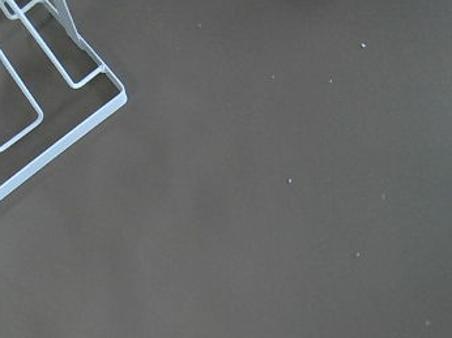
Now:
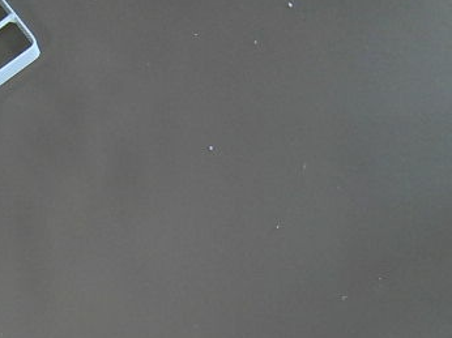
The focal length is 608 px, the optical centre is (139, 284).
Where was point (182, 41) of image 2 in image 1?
[259, 82]
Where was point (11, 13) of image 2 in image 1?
[101, 64]
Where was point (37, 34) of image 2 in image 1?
[125, 82]
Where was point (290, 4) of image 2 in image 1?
[363, 45]
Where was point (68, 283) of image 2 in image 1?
[154, 309]
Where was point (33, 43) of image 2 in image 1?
[121, 90]
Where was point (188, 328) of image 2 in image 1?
out of view
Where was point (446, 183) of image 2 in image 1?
out of view
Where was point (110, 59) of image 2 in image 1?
[192, 102]
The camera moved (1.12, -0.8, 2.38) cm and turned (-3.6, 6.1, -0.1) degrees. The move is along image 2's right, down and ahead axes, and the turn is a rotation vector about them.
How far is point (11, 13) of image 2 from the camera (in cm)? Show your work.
In image 1: (101, 64)
Lens distortion: small
Without the rotation = (101, 64) rotated by (3.6, -6.1, 0.1) degrees = (34, 16)
Parallax in x = 34 - 11 = 23 px
Pixels from centre = 34 - 139 = -105 px
Depth = (focal length · move right - pixels from centre · move ahead) / parallax = (608 · 1.12 - (-105) · 2.38) / 23 = (680.96 - (-249.9)) / 23 = 930.86 / 23 = 40.5 cm
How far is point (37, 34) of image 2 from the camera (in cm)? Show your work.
In image 1: (125, 82)
Lens distortion: small
Without the rotation = (125, 82) rotated by (3.6, -6.1, 0.1) degrees = (59, 37)
Parallax in x = 59 - 37 = 22 px
Pixels from centre = 59 - 139 = -80 px
Depth = (focal length · move right - pixels from centre · move ahead) / parallax = (608 · 1.12 - (-80) · 2.38) / 22 = (680.96 - (-190.4)) / 22 = 871.36 / 22 = 39.6 cm
